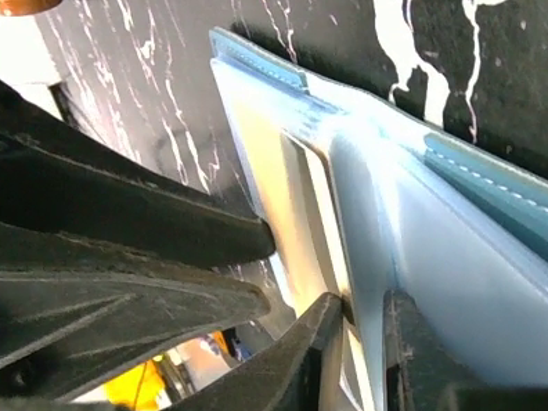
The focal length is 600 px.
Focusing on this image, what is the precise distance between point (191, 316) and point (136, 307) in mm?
15

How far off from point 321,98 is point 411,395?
8.0 centimetres

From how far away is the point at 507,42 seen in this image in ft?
0.277

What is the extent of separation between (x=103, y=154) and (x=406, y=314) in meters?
0.105

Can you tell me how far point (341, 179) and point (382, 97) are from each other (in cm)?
1.9

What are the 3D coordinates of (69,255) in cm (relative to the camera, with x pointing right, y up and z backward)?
(-4.9, -1.3, -15.9)

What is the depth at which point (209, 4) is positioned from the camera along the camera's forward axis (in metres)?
0.189

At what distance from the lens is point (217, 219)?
0.606 feet

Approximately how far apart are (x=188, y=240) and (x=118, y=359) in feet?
0.131

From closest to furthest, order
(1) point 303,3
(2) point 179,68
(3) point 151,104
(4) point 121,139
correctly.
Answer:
(1) point 303,3 < (2) point 179,68 < (3) point 151,104 < (4) point 121,139

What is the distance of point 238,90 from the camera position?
0.171 m

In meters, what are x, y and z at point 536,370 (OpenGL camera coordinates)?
(0.042, -0.027, -0.090)

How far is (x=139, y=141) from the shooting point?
0.395 meters

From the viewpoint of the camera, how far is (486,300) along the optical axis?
0.099 metres

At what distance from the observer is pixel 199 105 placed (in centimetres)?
24.1

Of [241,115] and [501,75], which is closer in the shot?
[501,75]

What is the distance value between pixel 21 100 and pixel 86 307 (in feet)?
0.199

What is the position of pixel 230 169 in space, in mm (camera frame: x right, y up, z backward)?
(-16, 14, -242)

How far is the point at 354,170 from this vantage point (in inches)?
4.94

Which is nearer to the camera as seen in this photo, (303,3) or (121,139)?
(303,3)

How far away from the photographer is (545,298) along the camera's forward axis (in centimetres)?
8.4

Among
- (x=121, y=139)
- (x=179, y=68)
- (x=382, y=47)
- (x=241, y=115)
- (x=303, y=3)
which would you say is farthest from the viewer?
(x=121, y=139)

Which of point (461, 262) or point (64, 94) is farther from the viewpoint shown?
point (64, 94)
